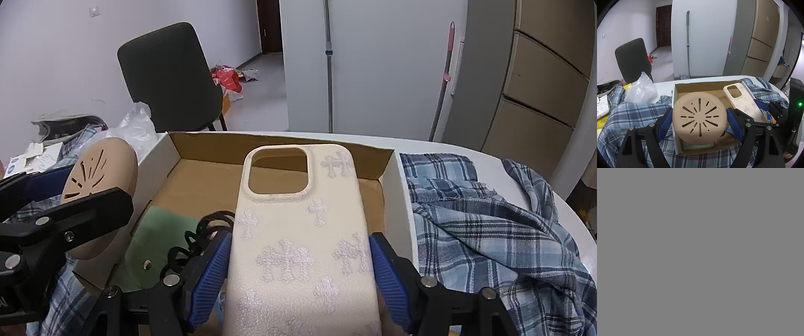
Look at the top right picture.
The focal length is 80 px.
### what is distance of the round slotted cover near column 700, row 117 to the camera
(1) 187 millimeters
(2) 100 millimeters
2

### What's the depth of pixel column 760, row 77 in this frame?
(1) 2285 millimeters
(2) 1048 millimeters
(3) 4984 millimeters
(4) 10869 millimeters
2

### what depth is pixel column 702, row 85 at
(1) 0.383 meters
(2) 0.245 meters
2

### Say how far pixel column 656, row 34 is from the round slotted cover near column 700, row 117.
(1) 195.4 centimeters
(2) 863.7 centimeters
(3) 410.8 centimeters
3

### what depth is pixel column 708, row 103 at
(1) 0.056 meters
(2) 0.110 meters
2

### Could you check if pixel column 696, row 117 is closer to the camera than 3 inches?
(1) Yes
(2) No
2

